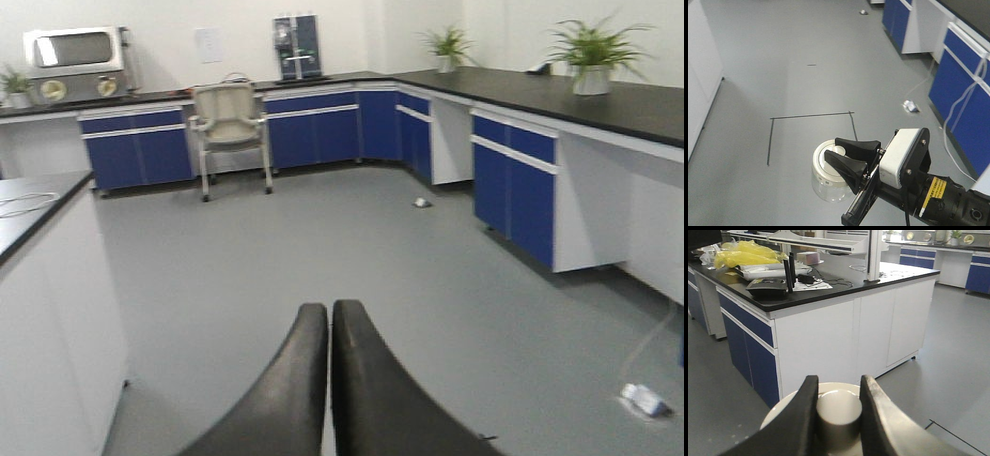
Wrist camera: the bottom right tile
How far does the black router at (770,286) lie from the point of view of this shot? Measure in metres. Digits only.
1.14
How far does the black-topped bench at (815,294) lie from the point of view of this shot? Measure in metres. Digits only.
1.19
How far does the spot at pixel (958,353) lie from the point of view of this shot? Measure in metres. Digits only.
2.21
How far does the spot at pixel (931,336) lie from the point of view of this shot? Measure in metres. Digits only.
2.54
